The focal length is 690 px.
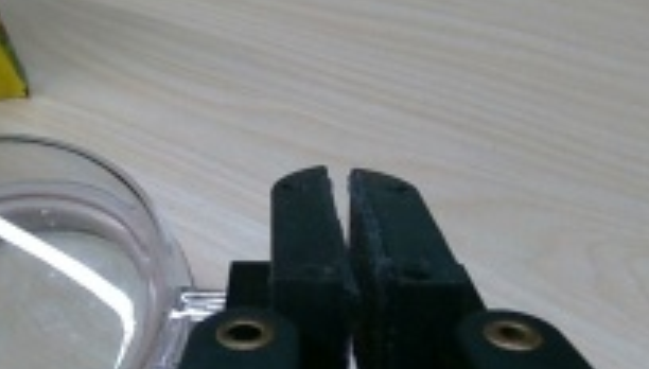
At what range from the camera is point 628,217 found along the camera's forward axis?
25.5 cm

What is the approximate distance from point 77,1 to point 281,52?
0.127 m

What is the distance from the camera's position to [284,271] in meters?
0.079

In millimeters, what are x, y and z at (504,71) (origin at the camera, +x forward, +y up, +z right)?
(313, 50, 79)

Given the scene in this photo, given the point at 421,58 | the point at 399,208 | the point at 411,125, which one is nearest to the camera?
the point at 399,208

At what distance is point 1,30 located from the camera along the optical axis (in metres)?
0.303

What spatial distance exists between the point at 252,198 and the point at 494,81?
12.1 cm

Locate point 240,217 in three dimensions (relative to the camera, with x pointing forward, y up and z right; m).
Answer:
(0.262, -0.013, -0.032)

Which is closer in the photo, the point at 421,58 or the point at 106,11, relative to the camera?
the point at 421,58

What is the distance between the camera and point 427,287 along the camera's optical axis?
77 mm

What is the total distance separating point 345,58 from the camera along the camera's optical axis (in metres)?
0.324

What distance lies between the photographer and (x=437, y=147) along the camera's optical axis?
0.927ft

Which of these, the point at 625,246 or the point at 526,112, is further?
the point at 526,112

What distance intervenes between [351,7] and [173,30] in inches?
3.58

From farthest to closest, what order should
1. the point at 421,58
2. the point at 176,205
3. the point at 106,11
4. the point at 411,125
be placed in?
the point at 106,11 > the point at 421,58 > the point at 411,125 > the point at 176,205

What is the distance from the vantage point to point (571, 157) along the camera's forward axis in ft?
0.906

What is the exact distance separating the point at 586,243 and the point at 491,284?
0.039m

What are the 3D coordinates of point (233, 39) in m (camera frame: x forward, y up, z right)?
(0.339, 0.071, -0.045)

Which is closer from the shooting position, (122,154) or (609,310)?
(609,310)

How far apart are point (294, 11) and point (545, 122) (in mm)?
138

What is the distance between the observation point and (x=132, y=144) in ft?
0.955

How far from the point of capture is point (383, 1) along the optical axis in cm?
35.4

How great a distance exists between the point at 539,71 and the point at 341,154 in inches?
3.94
